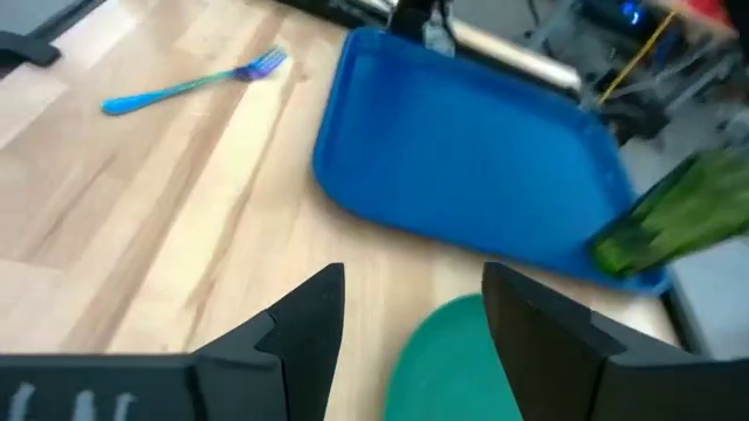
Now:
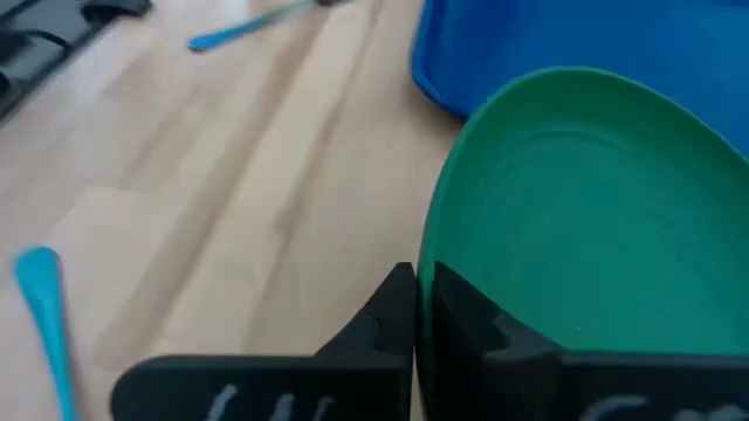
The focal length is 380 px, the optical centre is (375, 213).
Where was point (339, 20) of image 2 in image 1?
[253, 99]
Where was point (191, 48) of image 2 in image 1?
[104, 112]
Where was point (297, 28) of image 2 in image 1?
[214, 104]
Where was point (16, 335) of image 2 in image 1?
out of view
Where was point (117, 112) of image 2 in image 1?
[20, 177]
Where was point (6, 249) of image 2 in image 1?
out of view
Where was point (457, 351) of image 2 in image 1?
on the gripper
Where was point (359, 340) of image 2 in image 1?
on the gripper
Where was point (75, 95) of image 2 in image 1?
out of view
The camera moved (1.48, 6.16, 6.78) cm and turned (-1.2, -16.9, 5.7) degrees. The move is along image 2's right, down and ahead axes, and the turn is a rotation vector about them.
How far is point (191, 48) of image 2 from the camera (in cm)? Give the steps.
Match in image 1: (104, 112)
Lens distortion: small
Without the rotation = (104, 112) rotated by (1.2, 16.9, -5.7) degrees = (239, 137)
Shift in y = 137 - 48 = 89 px
Pixels from centre = 137 - 213 = -76 px
Depth = (focal length · move down - pixels from centre · move ahead) / shift = (380 · 6.16 - (-76) · 6.78) / 89 = (2340.8 - (-515.28)) / 89 = 2856.08 / 89 = 32.1 cm
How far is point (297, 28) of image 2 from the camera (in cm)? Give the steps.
Match in image 1: (214, 104)
Lens distortion: small
Without the rotation = (214, 104) rotated by (1.2, 16.9, -5.7) degrees = (325, 114)
Shift in y = 114 - 28 = 86 px
Pixels from centre = 114 - 213 = -99 px
Depth = (focal length · move down - pixels from centre · move ahead) / shift = (380 · 6.16 - (-99) · 6.78) / 86 = (2340.8 - (-671.22)) / 86 = 3012.02 / 86 = 35.0 cm
